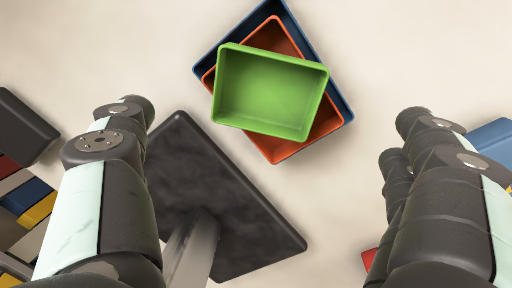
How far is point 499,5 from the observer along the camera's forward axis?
0.273 metres

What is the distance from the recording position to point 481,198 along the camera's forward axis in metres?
0.061

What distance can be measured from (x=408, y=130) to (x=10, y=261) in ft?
4.962

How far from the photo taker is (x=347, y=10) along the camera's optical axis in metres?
0.291

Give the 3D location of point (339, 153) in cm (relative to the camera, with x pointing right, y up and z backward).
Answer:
(14.7, -1.7, -39.2)

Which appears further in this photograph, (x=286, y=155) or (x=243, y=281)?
(x=243, y=281)

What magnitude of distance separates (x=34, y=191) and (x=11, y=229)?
0.683 ft

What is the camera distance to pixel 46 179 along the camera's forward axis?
0.499 meters

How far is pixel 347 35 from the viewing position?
30.5 centimetres

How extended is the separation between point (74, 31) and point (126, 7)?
98 millimetres

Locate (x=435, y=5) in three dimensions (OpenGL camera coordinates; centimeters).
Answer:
(22.5, 17.4, -27.9)

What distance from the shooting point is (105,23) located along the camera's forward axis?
1.081 feet

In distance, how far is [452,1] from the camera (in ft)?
0.904

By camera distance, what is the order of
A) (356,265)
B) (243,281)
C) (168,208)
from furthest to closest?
(243,281) > (356,265) > (168,208)

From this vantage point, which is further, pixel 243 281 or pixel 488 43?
pixel 243 281

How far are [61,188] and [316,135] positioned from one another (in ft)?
0.929

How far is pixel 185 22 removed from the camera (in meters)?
0.318

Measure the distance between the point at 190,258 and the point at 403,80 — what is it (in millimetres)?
424

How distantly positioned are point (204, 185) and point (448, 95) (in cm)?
41.9

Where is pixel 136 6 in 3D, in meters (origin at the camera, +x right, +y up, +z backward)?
(-0.169, 0.194, -0.314)

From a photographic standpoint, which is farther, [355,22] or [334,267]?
[334,267]

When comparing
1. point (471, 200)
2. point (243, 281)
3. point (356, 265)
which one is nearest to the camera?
point (471, 200)

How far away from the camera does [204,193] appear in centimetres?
43.0
